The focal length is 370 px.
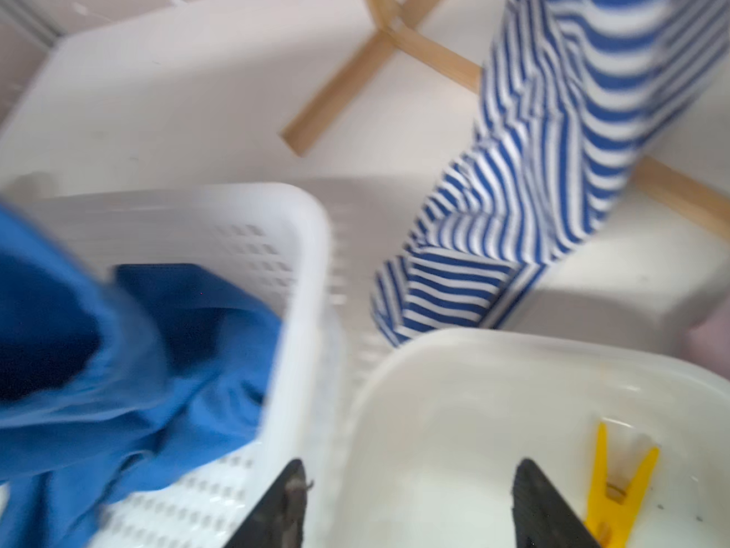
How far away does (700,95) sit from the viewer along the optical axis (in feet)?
0.704

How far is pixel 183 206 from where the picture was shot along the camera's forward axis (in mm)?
207

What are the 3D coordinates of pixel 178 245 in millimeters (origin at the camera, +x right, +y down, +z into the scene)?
(-110, -17, 239)

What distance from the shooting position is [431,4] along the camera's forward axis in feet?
1.119

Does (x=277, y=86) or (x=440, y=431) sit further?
(x=277, y=86)

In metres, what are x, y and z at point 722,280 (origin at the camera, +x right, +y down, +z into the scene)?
(0.188, 0.003, 0.176)

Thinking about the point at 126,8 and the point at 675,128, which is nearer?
the point at 675,128

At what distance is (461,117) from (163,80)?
1.307 ft

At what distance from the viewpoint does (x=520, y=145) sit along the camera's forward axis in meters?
0.181

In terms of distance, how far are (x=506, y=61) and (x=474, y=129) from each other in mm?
45

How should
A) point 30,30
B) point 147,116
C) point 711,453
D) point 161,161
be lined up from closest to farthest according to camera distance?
point 711,453
point 161,161
point 147,116
point 30,30

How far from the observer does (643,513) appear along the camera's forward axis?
6.18 inches

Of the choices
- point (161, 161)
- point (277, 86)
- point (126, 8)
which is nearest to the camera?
point (277, 86)

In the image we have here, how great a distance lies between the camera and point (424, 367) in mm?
172

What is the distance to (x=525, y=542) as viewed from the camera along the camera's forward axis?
0.247ft

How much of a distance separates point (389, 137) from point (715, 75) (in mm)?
226

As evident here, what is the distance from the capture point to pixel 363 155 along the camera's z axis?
31.1 cm

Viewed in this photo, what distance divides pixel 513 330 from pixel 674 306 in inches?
3.29

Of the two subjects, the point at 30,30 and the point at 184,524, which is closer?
the point at 184,524

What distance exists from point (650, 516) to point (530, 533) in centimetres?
13.6

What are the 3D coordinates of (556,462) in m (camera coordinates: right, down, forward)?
(0.095, 0.087, 0.177)

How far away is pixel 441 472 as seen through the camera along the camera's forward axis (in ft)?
0.640

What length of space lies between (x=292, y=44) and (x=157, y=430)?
1.203 feet
